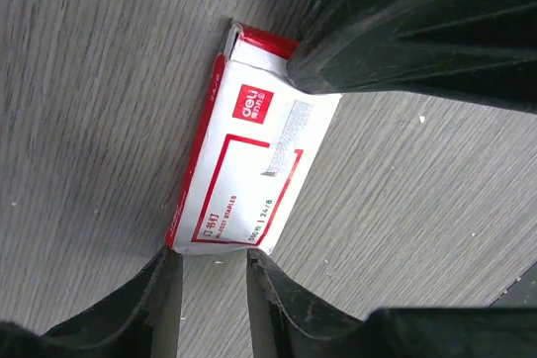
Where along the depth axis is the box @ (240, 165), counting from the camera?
Approx. 0.124 m
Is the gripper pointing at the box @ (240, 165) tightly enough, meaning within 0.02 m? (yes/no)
No
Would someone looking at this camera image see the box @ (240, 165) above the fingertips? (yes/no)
Yes
